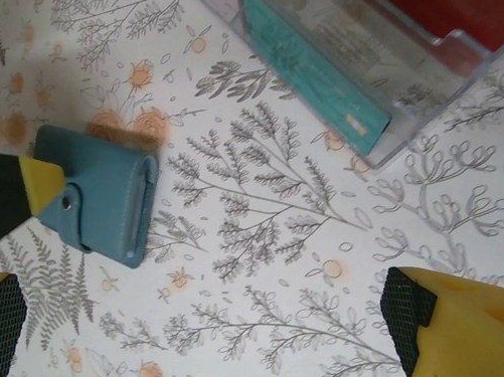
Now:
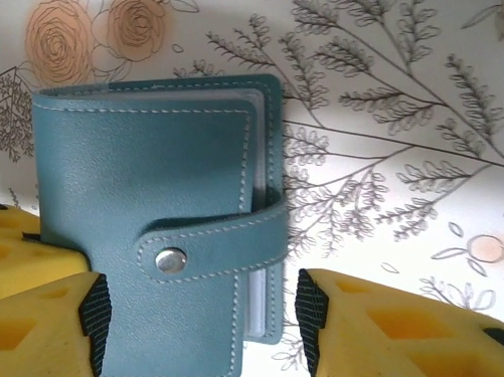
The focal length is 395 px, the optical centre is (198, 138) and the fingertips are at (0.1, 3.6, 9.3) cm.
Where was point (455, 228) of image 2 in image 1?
[315, 256]
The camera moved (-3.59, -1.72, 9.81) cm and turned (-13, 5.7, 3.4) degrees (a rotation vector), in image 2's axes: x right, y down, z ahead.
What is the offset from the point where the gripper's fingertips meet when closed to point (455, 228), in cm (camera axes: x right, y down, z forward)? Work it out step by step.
Match in image 1: (315, 256)
Lens distortion: small
Without the rotation = (315, 256) rotated by (13, -5.7, -3.4) degrees = (273, 156)
Parallax in x = 273 - 455 = -182 px
Pixels from centre = 273 - 198 = 75 px
Depth = (focal length · move right - pixels from centre · move ahead) / parallax = (395 · (-3.59) - 75 · 9.81) / (-182) = (-1418.05 - 735.75) / (-182) = -2153.8 / (-182) = 11.8 cm
Right of the camera ≈ 7.8 cm
Down from the camera ≈ 2.8 cm
Offset = (right, down, depth) - fingertips = (7.8, 2.8, 11.8) - (0.1, 3.6, 9.3) = (7.7, -0.8, 2.5) cm
Would the fingertips close on that exact spot? no
